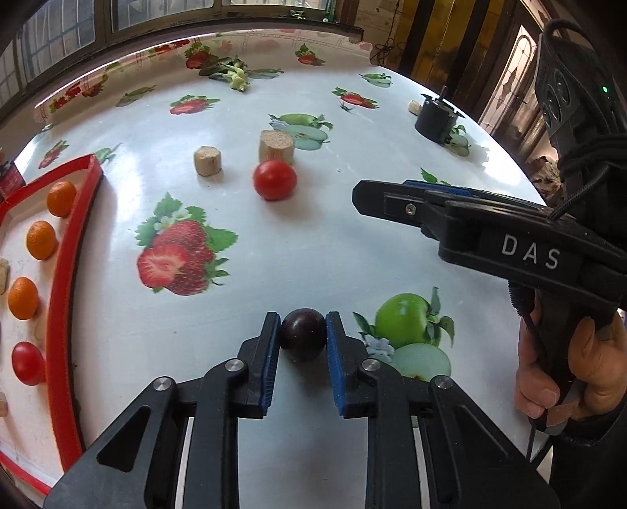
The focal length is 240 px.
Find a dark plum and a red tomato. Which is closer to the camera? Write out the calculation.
Dark plum: at (303, 327), depth ≈ 11.1 cm
Red tomato: at (275, 179), depth ≈ 17.0 cm
Depths: 11.1 < 17.0
Closer to the camera: dark plum
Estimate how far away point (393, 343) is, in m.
0.138
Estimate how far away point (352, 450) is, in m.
0.100
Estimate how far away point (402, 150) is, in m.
0.263
